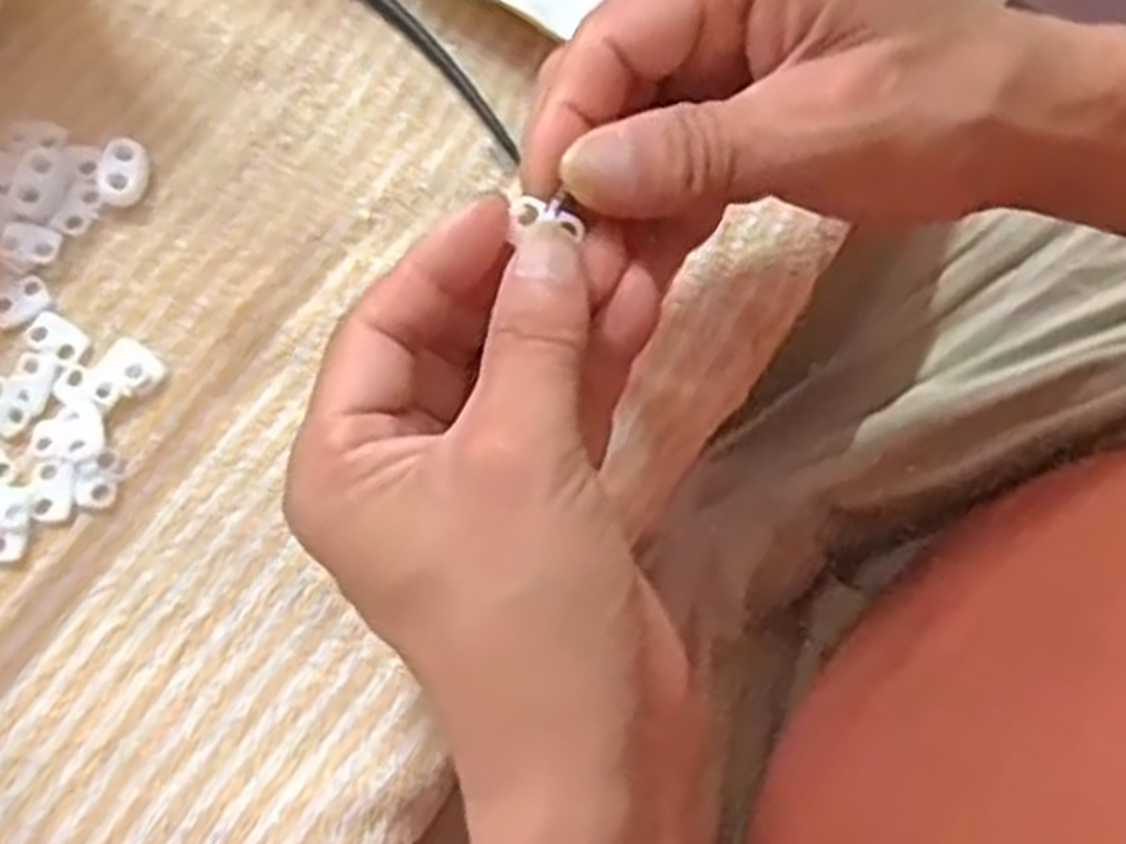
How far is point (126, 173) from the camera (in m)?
0.358
